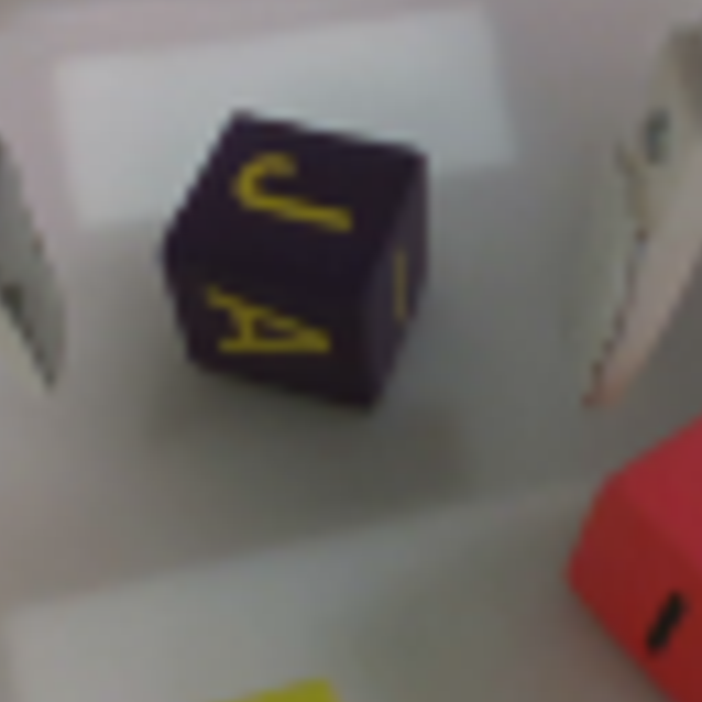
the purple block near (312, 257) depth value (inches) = 7.0
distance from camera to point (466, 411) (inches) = 8.1
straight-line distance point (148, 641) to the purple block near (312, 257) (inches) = 2.6
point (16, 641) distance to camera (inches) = 7.2
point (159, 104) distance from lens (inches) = 9.8
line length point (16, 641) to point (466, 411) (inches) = 3.3
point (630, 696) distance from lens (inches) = 7.0
